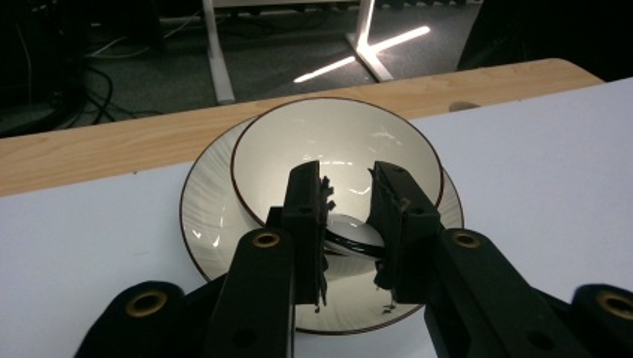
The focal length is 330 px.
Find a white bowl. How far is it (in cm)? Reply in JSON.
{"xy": [339, 132], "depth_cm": 21.8}
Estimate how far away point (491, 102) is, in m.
0.40
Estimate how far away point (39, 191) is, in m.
0.23
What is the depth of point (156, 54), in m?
1.59
